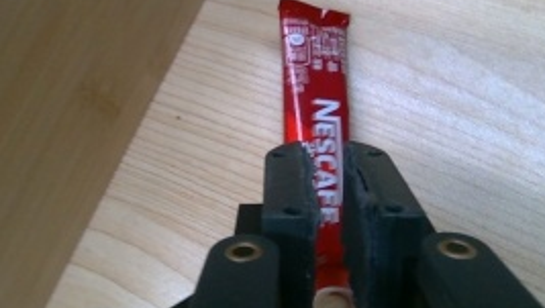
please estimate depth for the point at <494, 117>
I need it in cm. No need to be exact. 14
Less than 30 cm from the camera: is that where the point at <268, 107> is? Yes.
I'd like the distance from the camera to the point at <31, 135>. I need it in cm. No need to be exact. 13
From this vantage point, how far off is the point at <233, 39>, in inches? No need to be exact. 7
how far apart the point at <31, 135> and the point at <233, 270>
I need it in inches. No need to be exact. 4
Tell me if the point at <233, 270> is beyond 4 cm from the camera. Yes.
